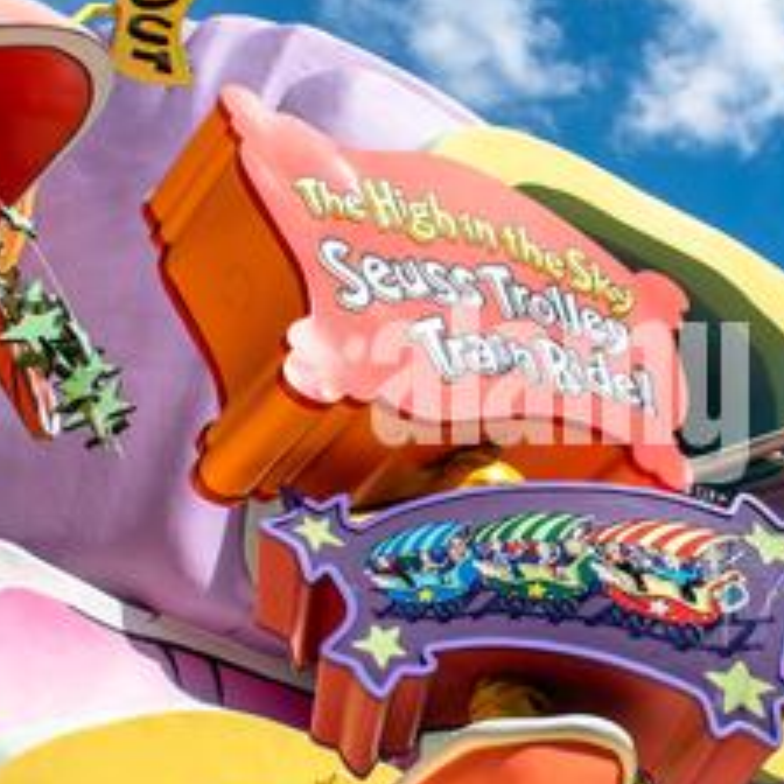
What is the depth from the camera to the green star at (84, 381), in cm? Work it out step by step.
Edges: (57, 382), (120, 382)
Physical span parallel to the image plane ≈ 30.4 cm
Span in the image = 120 - 57 = 63 px
Focal length ≈ 1770 px
Distance = focal length × physical span / span in the image = 1770 × 30.4 / 63 = 854.1 cm
